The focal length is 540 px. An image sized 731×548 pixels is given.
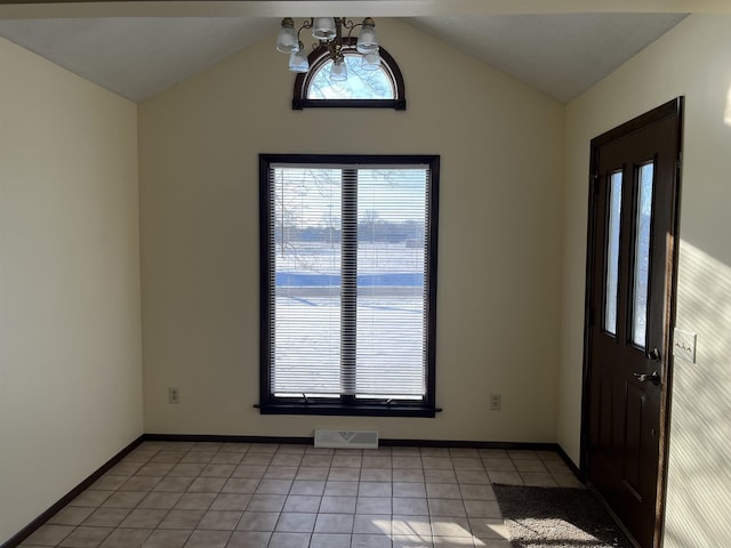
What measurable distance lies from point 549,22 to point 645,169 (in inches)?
35.3

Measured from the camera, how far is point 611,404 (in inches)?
116

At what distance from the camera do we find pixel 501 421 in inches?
154

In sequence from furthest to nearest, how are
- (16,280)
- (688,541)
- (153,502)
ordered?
(153,502) → (16,280) → (688,541)

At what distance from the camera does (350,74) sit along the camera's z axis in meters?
3.86

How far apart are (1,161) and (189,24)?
1.27m

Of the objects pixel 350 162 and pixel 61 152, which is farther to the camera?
pixel 350 162

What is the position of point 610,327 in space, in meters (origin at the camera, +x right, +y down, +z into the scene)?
(1.37, 0.30, 3.02)

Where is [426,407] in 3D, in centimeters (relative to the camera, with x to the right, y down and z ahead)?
(45, 97, 392)

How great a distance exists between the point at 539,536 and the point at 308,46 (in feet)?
11.2

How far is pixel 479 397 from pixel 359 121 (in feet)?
7.09

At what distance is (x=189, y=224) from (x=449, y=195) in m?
1.88

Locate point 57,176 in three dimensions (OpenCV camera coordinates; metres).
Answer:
(-1.68, -0.53, 2.94)

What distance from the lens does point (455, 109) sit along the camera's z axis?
377cm

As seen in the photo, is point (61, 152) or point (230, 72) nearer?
point (61, 152)

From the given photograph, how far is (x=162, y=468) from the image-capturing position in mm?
3551

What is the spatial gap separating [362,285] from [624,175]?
1.86 metres

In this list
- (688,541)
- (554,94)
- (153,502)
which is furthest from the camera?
(554,94)

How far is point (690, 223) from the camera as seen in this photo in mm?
2127

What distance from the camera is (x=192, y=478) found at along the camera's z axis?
3406 mm

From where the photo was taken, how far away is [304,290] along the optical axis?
3934 mm

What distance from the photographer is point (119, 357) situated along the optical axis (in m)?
3.65
